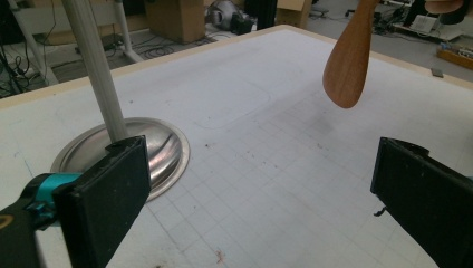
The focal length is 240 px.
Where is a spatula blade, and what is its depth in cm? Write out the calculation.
Location: (347, 64)
Opposite edges: (333, 49), (368, 55)
Span in pixels = sqrt((368 - 333)^2 + (55 - 49)^2) = 36 px
True span ≈ 4.1 cm
Distance = focal length * true span / span in pixels = 240 * 4.1 / 36 = 27.3 cm
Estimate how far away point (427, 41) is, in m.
2.729
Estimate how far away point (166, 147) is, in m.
0.290
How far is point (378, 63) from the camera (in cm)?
55.9
